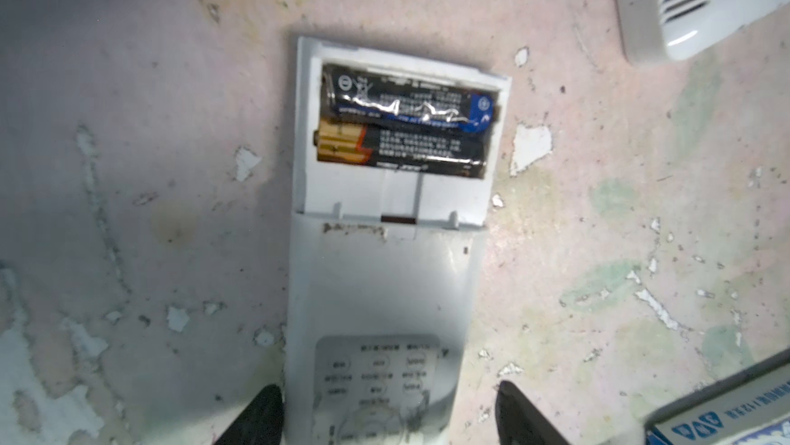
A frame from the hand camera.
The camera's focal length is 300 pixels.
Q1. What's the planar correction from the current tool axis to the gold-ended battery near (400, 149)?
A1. Depth aside, aligning with the gold-ended battery near (400, 149) needs a move of 0.4 cm right and 6.9 cm up.

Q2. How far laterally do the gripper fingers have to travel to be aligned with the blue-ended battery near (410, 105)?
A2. The sideways correction needed to align the end effector with the blue-ended battery near (410, 105) is 0.7 cm right.

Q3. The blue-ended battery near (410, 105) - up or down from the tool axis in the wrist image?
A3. In this camera frame, the fingers aim at the blue-ended battery near (410, 105) once they move up.

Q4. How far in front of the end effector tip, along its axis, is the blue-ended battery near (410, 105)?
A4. Moving straight along its axis, the tool tip reaches the level of the blue-ended battery near (410, 105) after 1.4 cm.

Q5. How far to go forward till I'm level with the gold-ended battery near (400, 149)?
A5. Along where the gripper points, the separation between its tips and the gold-ended battery near (400, 149) is 1.2 cm.

